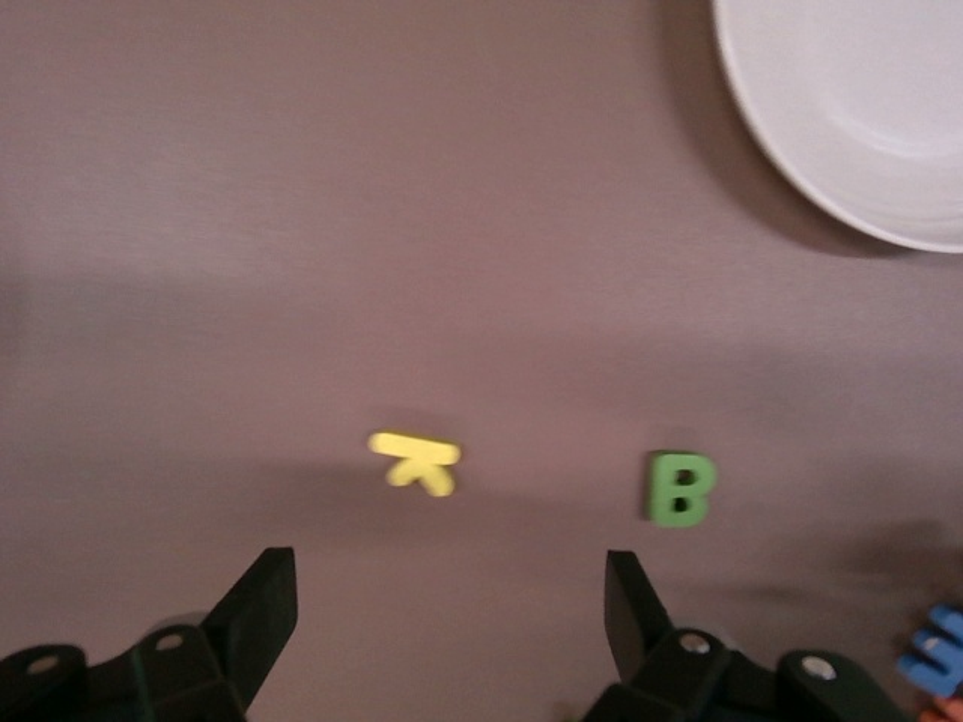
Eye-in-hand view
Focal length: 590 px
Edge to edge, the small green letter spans 25 mm.
